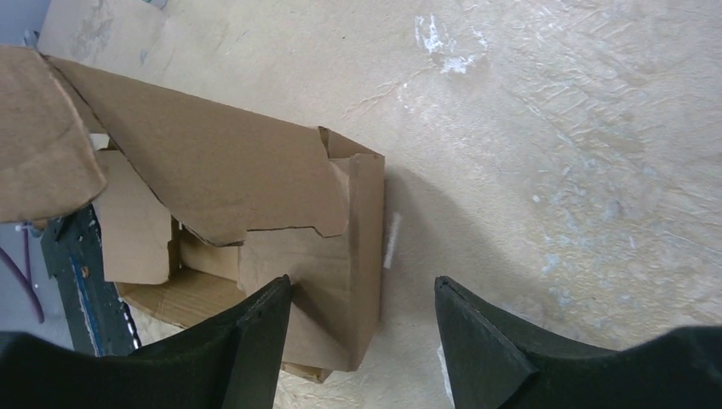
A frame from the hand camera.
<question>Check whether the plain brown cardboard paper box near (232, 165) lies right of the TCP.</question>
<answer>no</answer>
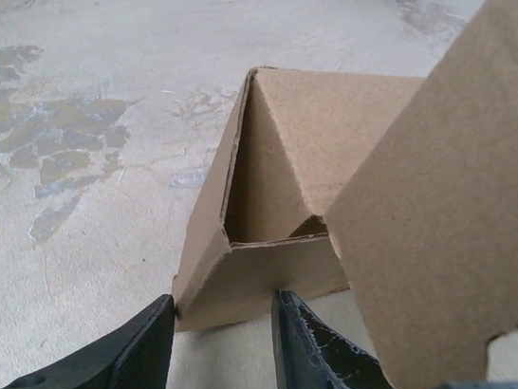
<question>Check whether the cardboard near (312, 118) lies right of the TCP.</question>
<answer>yes</answer>
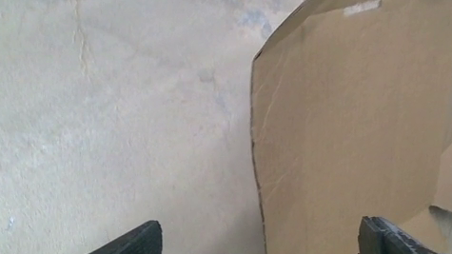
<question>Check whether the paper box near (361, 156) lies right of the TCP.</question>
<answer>yes</answer>
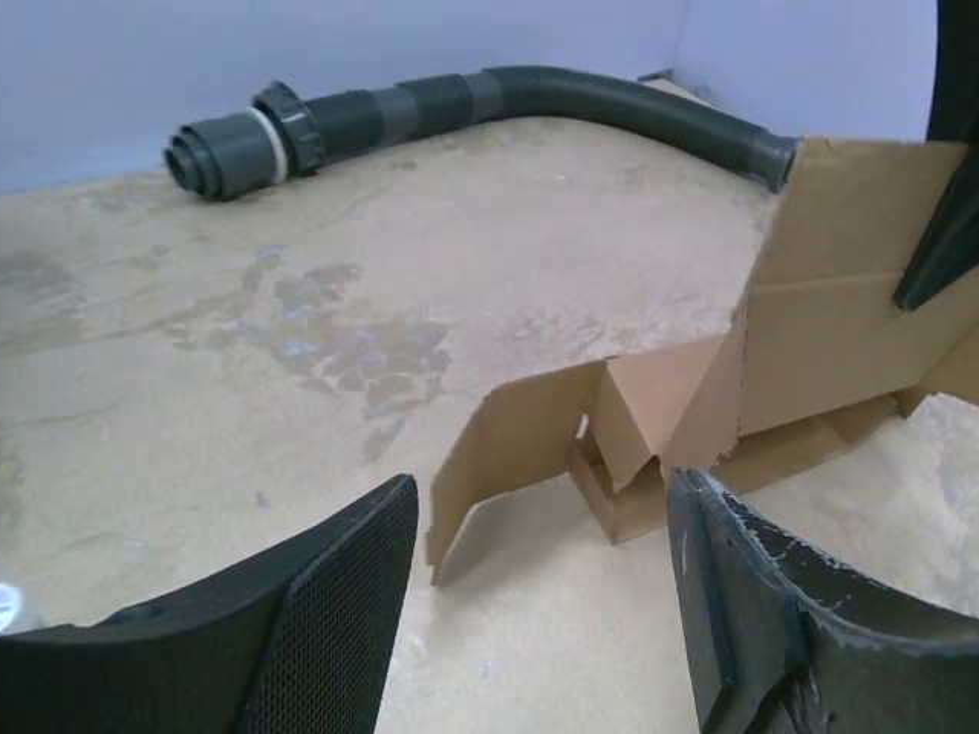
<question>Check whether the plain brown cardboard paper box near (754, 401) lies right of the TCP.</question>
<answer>yes</answer>
